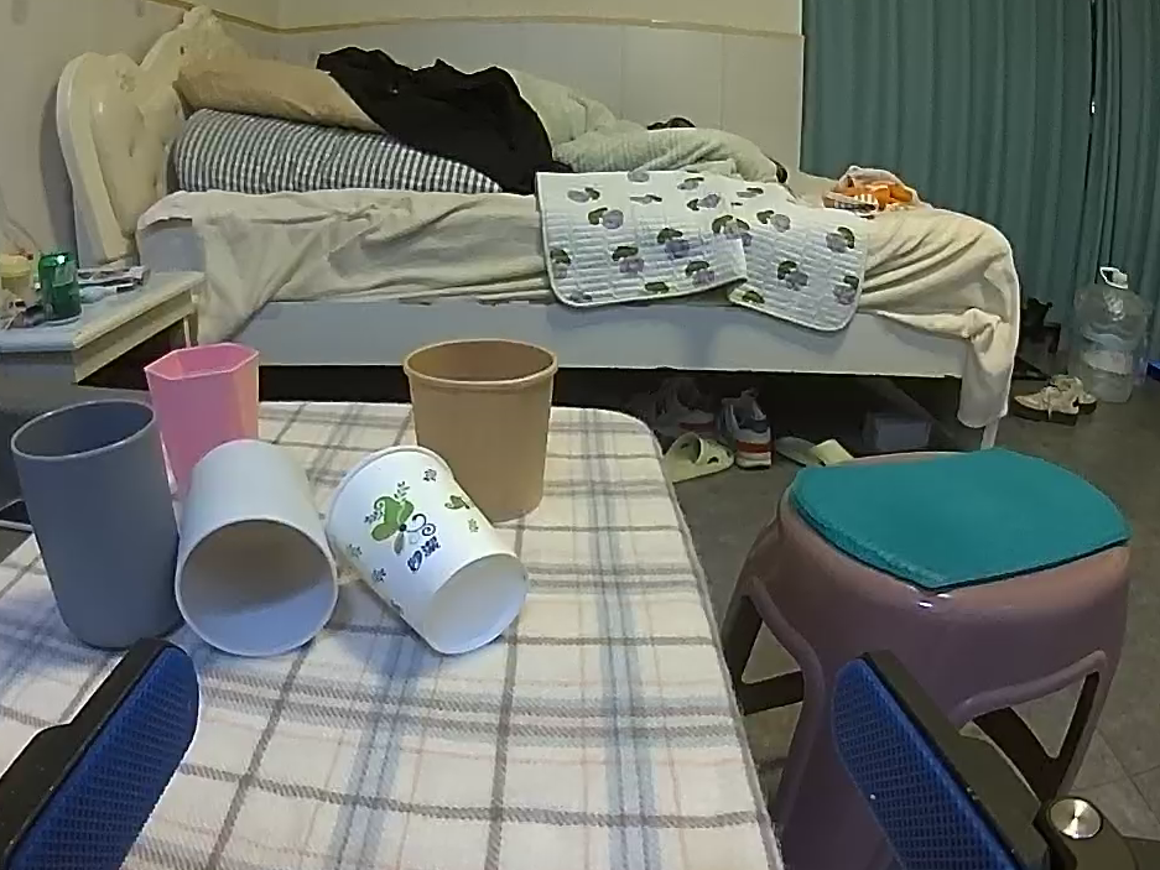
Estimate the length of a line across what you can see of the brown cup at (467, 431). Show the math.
True span ≈ 7.5 cm
Endpoints: (414, 431), (549, 431)
Span in pixels = 549 − 414 = 135 px
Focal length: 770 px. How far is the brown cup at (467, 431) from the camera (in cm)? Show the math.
Distance = focal length × true span ÷ span in pixels = 770 × 7.5 ÷ 135 = 42.8 cm
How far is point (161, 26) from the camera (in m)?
1.746
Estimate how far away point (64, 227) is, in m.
1.442
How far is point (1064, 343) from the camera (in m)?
2.479
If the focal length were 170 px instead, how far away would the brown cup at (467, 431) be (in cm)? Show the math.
Distance = focal length × true span ÷ span in pixels = 170 × 7.5 ÷ 135 = 9.4 cm
